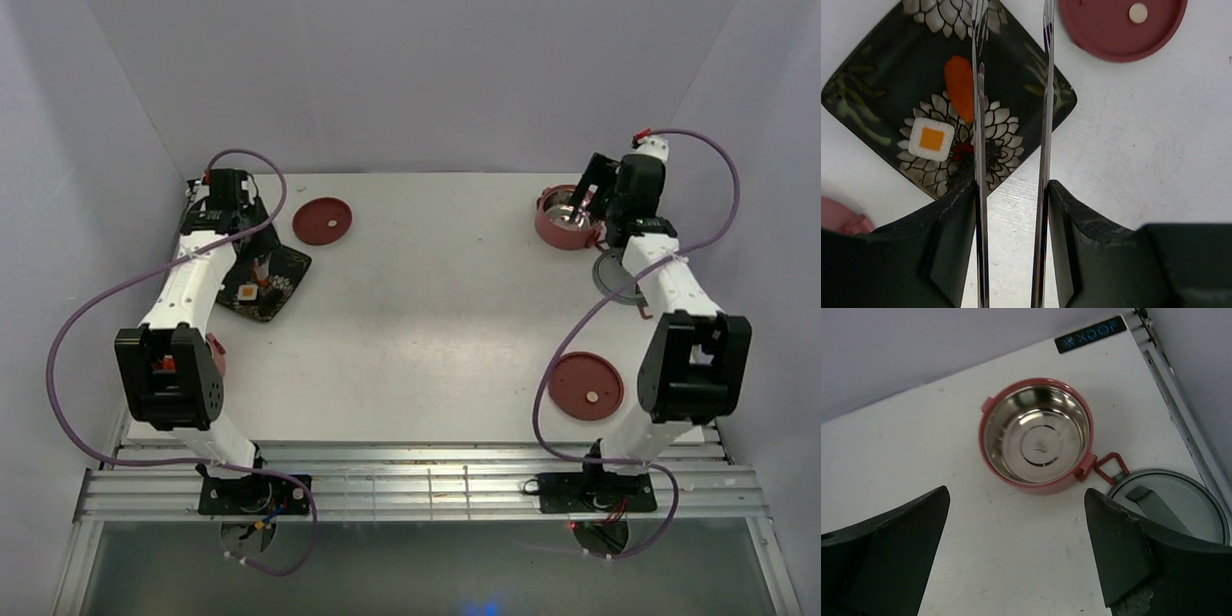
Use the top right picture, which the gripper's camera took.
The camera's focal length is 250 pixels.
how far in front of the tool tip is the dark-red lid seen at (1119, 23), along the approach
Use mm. About 215 millimetres.
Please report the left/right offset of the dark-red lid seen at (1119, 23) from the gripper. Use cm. 11.5 centimetres to the right.
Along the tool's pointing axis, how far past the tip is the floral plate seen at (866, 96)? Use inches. About 4.9 inches.
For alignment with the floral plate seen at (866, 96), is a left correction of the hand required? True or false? True.
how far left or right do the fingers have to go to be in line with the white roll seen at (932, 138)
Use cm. 8.6 centimetres to the left.
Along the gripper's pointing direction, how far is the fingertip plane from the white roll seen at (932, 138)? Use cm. About 9.3 centimetres.
